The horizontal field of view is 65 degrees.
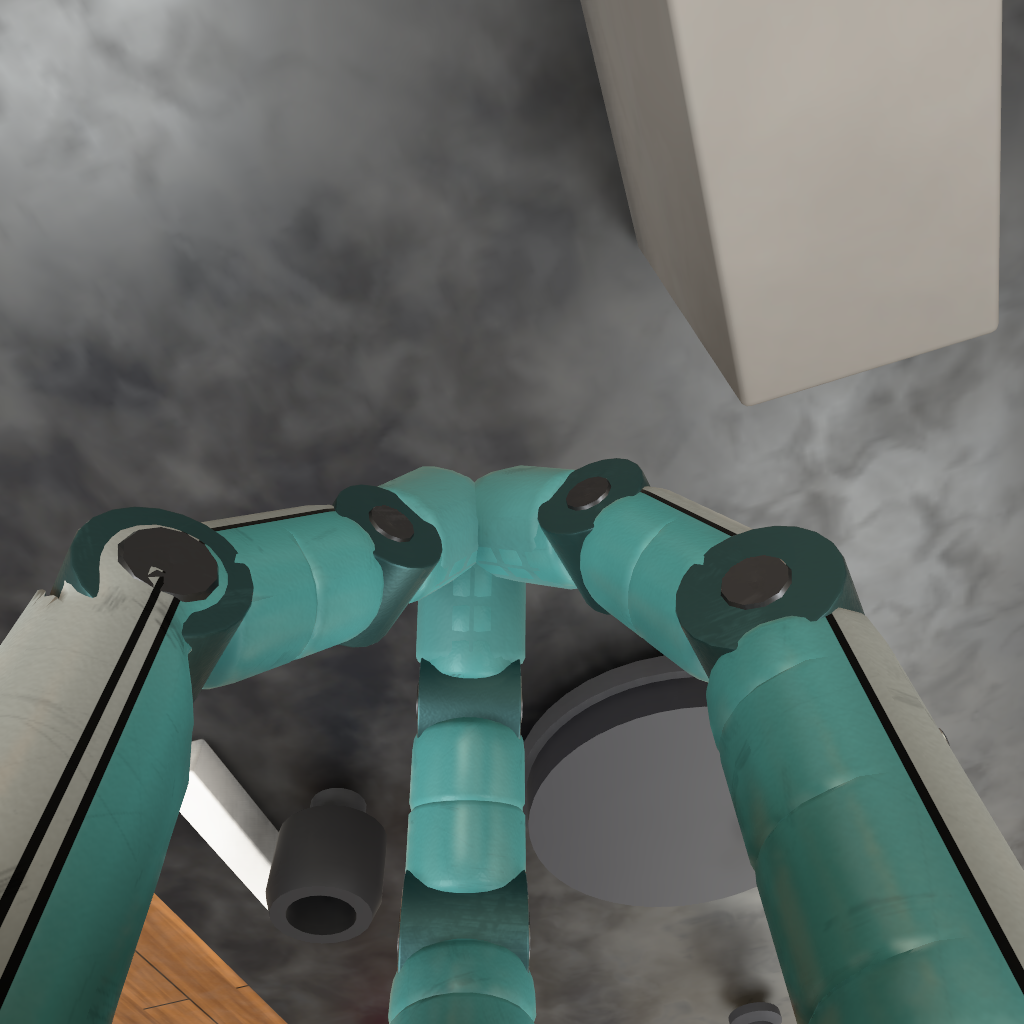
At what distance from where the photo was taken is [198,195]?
0.29 meters

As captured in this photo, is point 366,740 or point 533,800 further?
point 366,740

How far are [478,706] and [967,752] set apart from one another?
46.2 centimetres

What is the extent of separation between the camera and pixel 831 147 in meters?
0.16

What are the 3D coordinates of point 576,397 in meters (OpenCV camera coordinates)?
(0.027, -0.049, 0.342)

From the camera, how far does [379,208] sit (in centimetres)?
29.7

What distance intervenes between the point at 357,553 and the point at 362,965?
0.58m

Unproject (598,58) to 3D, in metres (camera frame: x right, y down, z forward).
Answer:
(0.028, -0.148, 0.262)

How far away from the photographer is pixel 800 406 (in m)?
0.35

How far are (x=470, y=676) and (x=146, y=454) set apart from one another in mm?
269

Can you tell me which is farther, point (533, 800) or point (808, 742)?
point (533, 800)

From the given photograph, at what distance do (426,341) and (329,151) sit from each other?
0.08 metres

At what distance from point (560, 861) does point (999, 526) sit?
11.38 inches

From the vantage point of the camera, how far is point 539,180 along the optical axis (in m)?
0.29

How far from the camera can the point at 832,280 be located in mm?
176

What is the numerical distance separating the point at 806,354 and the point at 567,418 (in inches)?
6.62

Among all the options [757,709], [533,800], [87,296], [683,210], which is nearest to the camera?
[757,709]

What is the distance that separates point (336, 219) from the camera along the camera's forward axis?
298mm

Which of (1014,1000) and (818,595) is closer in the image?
(1014,1000)

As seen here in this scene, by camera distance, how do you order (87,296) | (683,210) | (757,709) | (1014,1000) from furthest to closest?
(87,296)
(683,210)
(757,709)
(1014,1000)

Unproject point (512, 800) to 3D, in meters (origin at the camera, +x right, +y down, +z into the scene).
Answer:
(0.000, 0.045, 0.125)

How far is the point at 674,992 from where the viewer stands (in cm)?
62.1

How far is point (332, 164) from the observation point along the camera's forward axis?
288 mm
